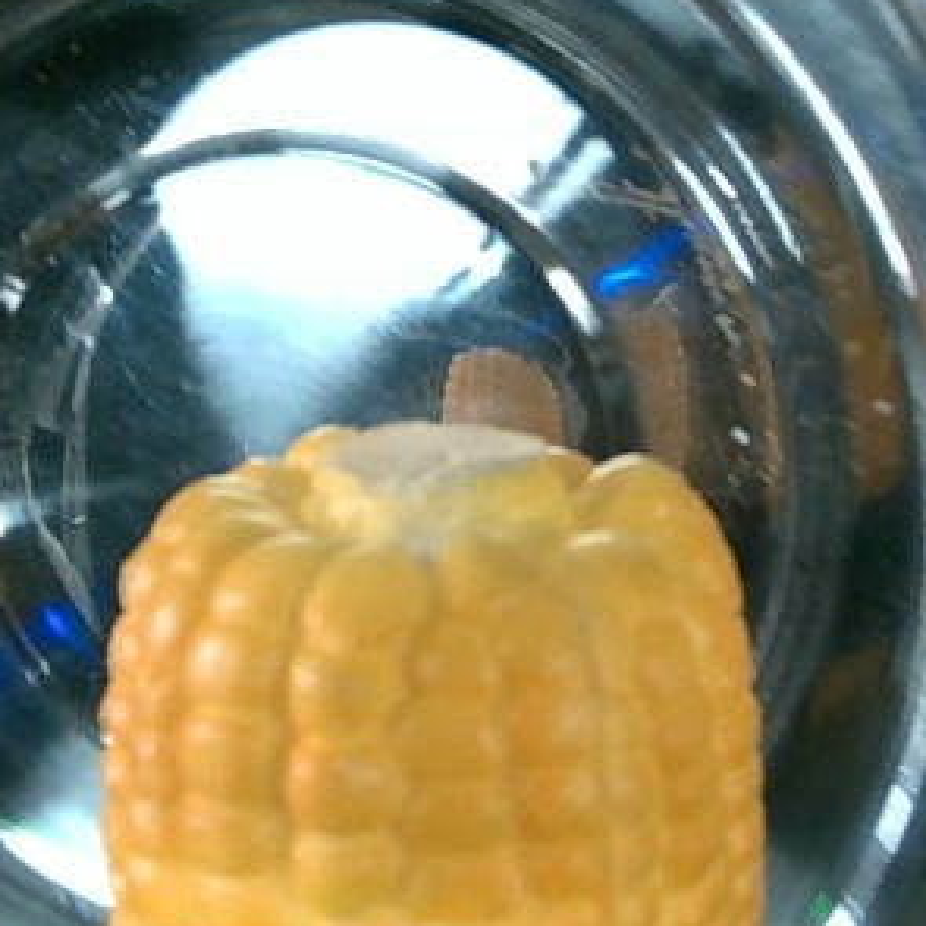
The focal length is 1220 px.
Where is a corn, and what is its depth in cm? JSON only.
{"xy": [434, 820], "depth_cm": 7.6}
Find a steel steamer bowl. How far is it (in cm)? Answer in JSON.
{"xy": [120, 73], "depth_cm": 21.8}
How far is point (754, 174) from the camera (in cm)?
19.1
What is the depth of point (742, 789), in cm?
9.0
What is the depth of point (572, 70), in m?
0.210
